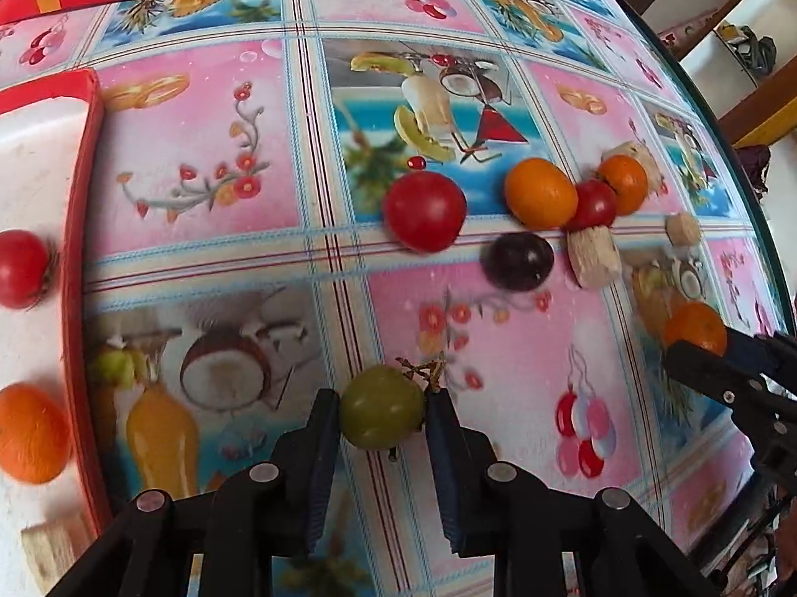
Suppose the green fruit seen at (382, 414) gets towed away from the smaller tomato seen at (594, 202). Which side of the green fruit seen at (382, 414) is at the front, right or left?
Left

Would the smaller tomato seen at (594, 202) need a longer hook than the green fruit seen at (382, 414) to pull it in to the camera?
Yes

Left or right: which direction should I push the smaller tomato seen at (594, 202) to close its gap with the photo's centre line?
Left

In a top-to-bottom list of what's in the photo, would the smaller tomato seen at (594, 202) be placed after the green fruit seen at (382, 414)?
No

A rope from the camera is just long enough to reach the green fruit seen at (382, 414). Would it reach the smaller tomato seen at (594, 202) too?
No

